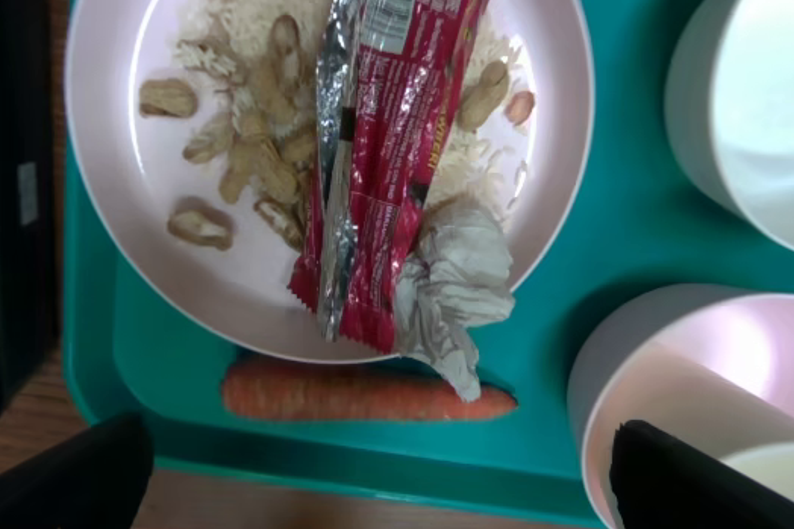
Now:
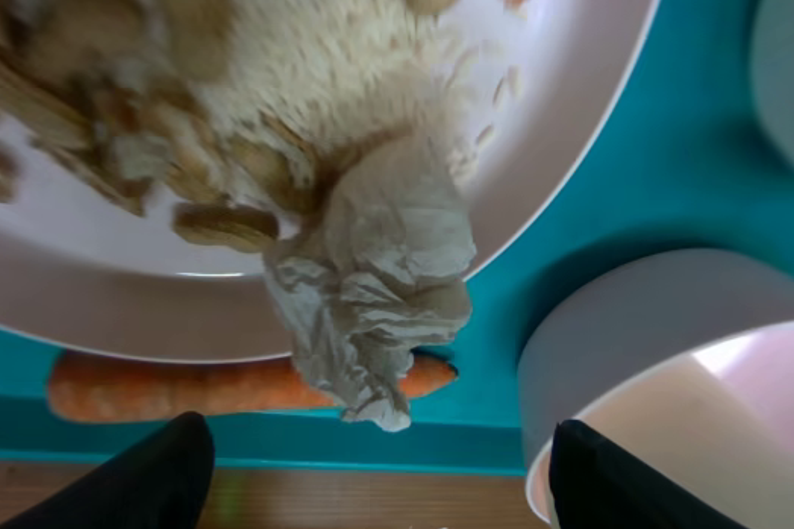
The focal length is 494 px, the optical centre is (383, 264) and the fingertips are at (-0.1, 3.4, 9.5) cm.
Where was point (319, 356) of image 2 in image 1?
[415, 330]
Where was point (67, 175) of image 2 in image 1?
[267, 229]
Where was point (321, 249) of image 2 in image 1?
[416, 258]
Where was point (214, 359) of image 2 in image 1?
[336, 360]
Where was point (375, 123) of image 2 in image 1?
[443, 195]
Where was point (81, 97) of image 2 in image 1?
[297, 174]
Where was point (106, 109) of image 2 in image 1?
[304, 182]
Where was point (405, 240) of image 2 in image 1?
[466, 244]
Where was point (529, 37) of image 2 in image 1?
[530, 144]
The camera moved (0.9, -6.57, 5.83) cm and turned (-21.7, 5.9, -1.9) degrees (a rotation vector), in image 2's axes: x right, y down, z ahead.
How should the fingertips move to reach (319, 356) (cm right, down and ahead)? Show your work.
Match in image 1: (415, 330)
Lens distortion: small
With the camera's turn undone = (415, 330) rotated by (21.7, -5.9, 1.9) degrees = (365, 140)
Parallax in y = 140 - 356 = -216 px
Pixels from centre = 140 - 264 = -124 px
Depth = (focal length · move down - pixels from centre · move ahead) / parallax = (494 · (-6.57) - (-124) · 5.83) / (-216) = (-3245.58 - (-722.92)) / (-216) = -2522.66 / (-216) = 11.7 cm
Right of the camera = (x - centre x) · depth / focal length = (319 - 383) · 11.7 / 494 = -1.5 cm
Down from the camera = (y - centre y) · depth / focal length = (356 - 264) · 11.7 / 494 = 2.2 cm
Offset = (right, down, depth) - fingertips = (-1.5, 2.2, 11.7) - (-0.1, 3.4, 9.5) = (-1.4, -1.2, 2.2) cm
Between the fingers? no
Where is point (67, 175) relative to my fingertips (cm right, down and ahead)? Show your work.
Match in image 1: (267, 229)
Lens distortion: small
With the camera's turn undone = (267, 229) rotated by (21.7, -5.9, 1.9) degrees = (200, 15)
Parallax in y = 15 - 175 = -160 px
Pixels from centre = 15 - 264 = -249 px
Depth = (focal length · move down - pixels from centre · move ahead) / parallax = (494 · (-6.57) - (-249) · 5.83) / (-160) = (-3245.58 - (-1451.67)) / (-160) = -1793.91 / (-160) = 11.2 cm
Right of the camera = (x - centre x) · depth / focal length = (67 - 383) · 11.2 / 494 = -7.2 cm
Down from the camera = (y - centre y) · depth / focal length = (175 - 264) · 11.2 / 494 = -2.0 cm
Offset = (right, down, depth) - fingertips = (-7.2, -2.0, 11.2) - (-0.1, 3.4, 9.5) = (-7.1, -5.4, 1.7) cm
Between the fingers? no
